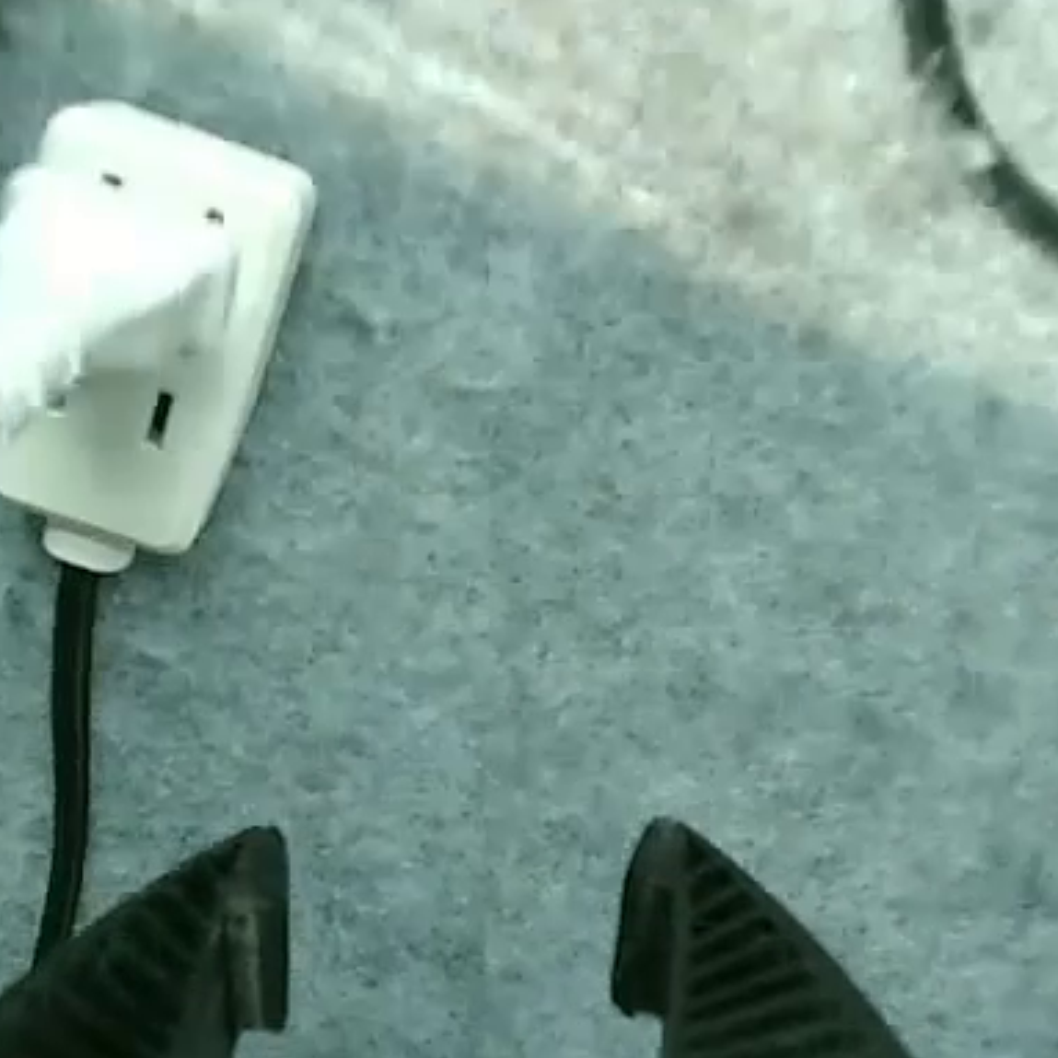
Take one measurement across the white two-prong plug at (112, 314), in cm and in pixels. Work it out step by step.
Physical span ≈ 5.1 cm
Edges: (35, 509), (187, 127)
Apparent span = √((187 - 35)² + (509 - 127)²) = 411 px
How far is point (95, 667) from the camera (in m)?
0.18
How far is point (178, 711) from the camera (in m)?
0.18
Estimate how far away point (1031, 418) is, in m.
0.17
